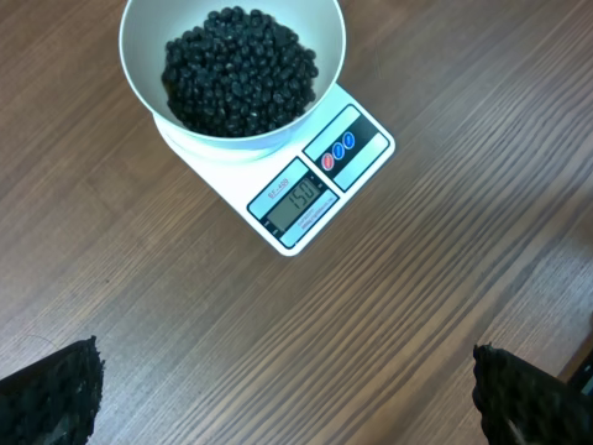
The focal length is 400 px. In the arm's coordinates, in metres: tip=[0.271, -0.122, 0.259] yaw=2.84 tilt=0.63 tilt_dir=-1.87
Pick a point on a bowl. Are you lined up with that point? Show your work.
Bowl: pixel (156, 19)
Going straight down, the gripper lands at: (292, 314)
Gap right in the picture ≈ -0.114 m
Gap up in the picture ≈ 0.234 m
Picture right, in the arm's axes = (cos(yaw), sin(yaw)) = (cos(2.84), sin(2.84)) = (-0.955, 0.297)
Picture up, in the arm's axes = (-sin(yaw), cos(yaw)) = (-0.297, -0.955)
Move = gap right × picture right + gap up × picture up = -0.114 × (-0.955, 0.297) + 0.234 × (-0.297, -0.955) = (0.039, -0.257) m
Goal = tip + move = (0.271, -0.122) + (0.039, -0.257) = (0.310, -0.379) m
Length of the move = √(0.039² + (-0.257)²) = 0.260 m
Lined up (within 0.02 m)? 0.260 ≥ 0.02, so no
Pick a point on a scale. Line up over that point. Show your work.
Scale: pixel (288, 184)
Going straight down, the gripper lands at: (292, 314)
Gap right in the picture ≈ -0.006 m
Gap up in the picture ≈ 0.114 m
Picture right, in the arm's axes = (cos(yaw), sin(yaw)) = (cos(2.84), sin(2.84)) = (-0.955, 0.297)
Picture up, in the arm's axes = (-sin(yaw), cos(yaw)) = (-0.297, -0.955)
Move = gap right × picture right + gap up × picture up = -0.006 × (-0.955, 0.297) + 0.114 × (-0.297, -0.955) = (-0.028, -0.111) m
Goal = tip + move = (0.271, -0.122) + (-0.028, -0.111) = (0.243, -0.233) m
Length of the move = √((-0.028)² + (-0.111)²) = 0.114 m
Already lined up (within 0.02 m)? 0.114 ≥ 0.02, so no
